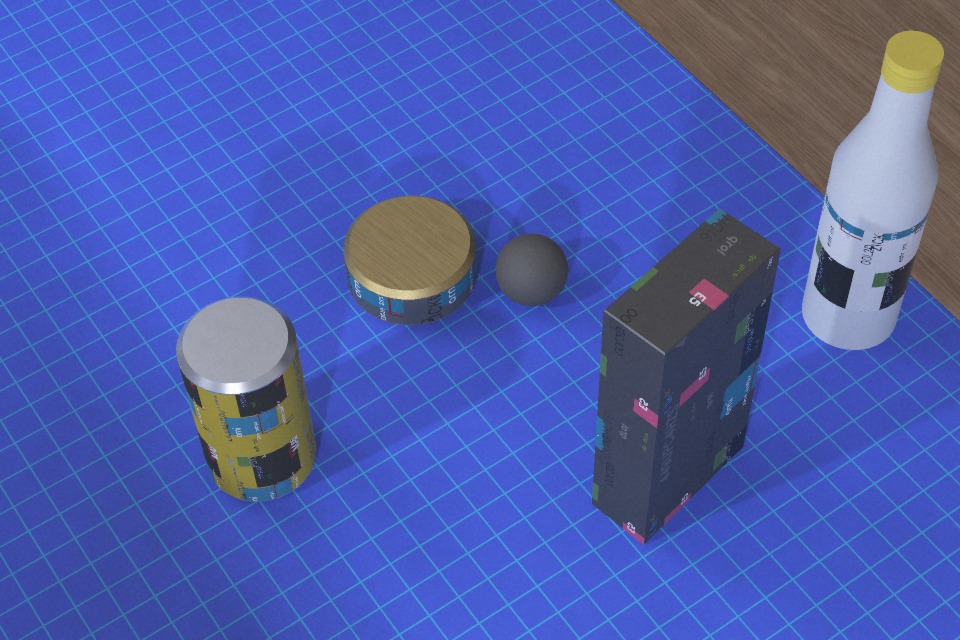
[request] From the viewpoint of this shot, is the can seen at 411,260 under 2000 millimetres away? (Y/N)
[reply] Y.
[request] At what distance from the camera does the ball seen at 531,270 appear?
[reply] 1073 millimetres.
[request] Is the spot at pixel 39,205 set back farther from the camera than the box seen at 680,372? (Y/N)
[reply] Y.
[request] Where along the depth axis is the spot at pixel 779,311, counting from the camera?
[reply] 1101 millimetres.
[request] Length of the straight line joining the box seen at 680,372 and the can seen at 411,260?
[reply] 261 millimetres.
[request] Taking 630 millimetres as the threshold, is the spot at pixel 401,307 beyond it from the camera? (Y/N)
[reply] Y.
